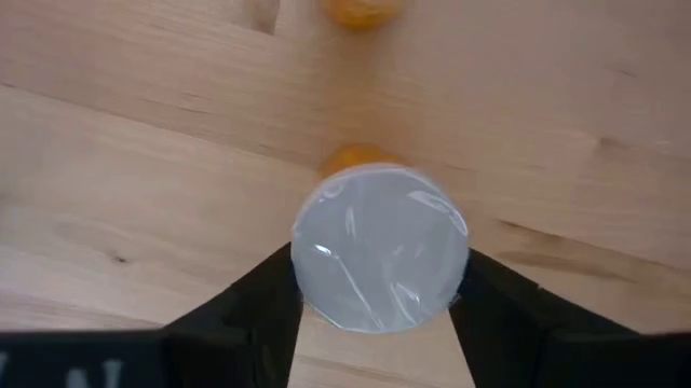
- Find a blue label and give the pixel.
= blue label not found
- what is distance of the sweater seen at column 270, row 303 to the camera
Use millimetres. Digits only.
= not in frame
- Point the gripper at the orange medicine bottle seen at column 381, row 247: going by the camera picture, up or down?
= up
